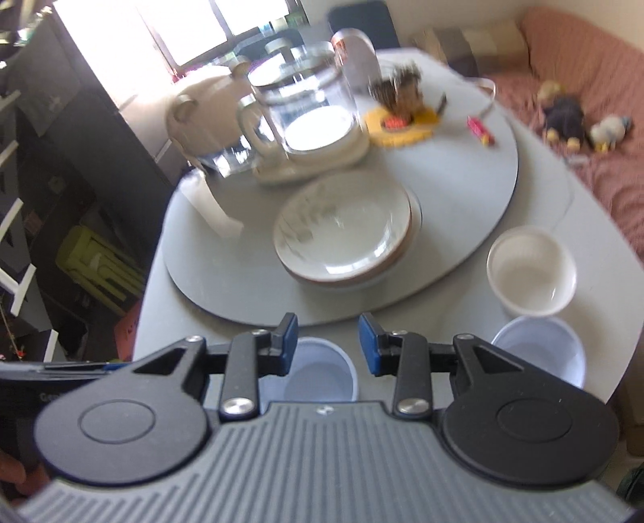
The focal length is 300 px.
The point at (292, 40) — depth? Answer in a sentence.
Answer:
The camera is separated from the point at (292, 40) by 1240 mm.
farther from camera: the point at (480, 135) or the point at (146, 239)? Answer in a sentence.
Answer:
Between the point at (480, 135) and the point at (146, 239), the greater distance from the camera belongs to the point at (146, 239).
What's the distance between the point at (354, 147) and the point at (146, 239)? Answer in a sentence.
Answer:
A straight line from the point at (354, 147) to the point at (146, 239) would be 1780 mm long.
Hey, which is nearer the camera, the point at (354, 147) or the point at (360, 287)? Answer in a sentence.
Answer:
Depth-wise, of the point at (354, 147) and the point at (360, 287), the nearer is the point at (360, 287).
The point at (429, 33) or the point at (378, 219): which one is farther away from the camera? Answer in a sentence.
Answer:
Between the point at (429, 33) and the point at (378, 219), the object deeper in the scene is the point at (429, 33).
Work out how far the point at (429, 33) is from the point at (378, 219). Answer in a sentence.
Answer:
The Euclidean distance from the point at (429, 33) to the point at (378, 219) measures 1589 mm.
